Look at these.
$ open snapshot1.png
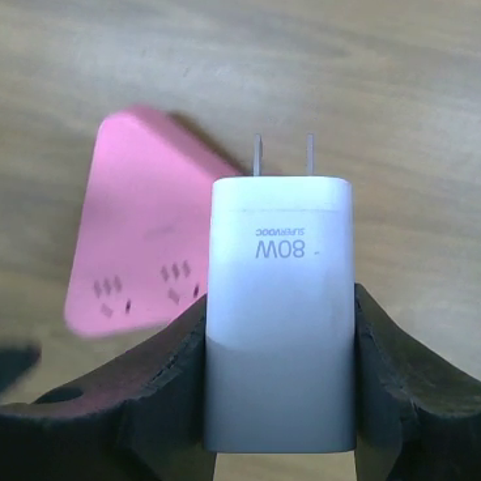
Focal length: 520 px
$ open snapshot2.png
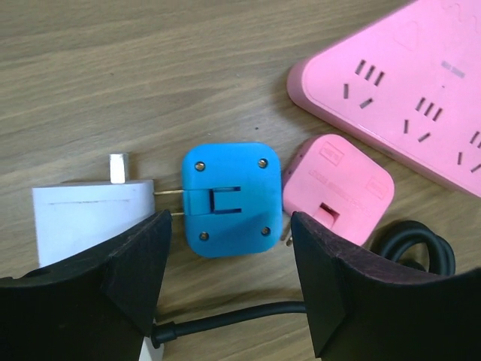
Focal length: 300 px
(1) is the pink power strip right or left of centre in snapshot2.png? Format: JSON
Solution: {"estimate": "right"}
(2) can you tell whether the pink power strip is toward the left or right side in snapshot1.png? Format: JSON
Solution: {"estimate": "left"}
